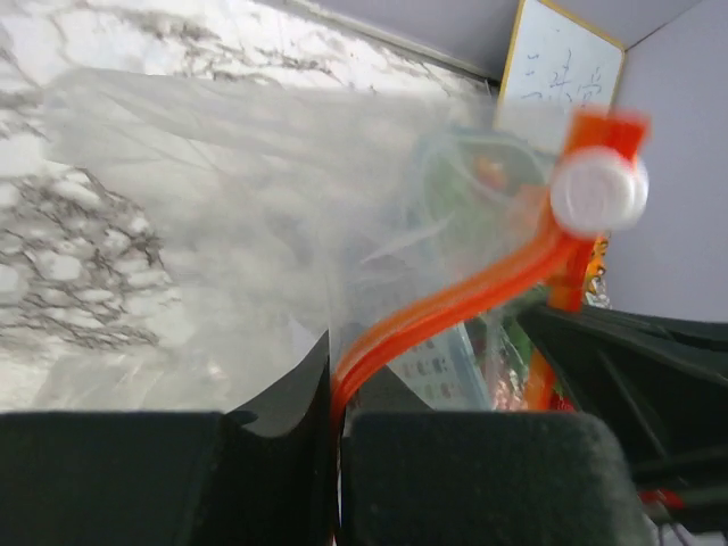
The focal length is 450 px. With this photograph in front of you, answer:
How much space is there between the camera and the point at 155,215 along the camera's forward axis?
403mm

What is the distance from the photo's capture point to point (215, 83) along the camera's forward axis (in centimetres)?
47.6

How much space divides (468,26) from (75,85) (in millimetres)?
557

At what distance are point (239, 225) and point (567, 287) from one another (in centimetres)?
33.4

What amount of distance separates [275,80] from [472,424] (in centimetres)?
56.0

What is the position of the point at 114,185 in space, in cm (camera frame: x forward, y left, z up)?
(39.1, 22.5, 8.2)

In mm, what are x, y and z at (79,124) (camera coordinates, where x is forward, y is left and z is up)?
(389, 255, 136)

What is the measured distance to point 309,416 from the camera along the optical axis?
0.247ft

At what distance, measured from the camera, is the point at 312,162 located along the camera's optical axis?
500mm

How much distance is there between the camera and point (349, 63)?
600 millimetres

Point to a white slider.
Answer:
[598,191]

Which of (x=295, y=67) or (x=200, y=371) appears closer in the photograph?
(x=200, y=371)

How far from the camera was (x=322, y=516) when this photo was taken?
0.07 metres

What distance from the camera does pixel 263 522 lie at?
0.05 m

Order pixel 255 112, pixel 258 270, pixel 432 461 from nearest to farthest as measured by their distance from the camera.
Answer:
pixel 432 461, pixel 258 270, pixel 255 112

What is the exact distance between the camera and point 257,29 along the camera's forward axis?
0.53 m

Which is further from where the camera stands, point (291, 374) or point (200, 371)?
point (200, 371)

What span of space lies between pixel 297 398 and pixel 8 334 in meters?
0.34

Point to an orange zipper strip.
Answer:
(455, 305)
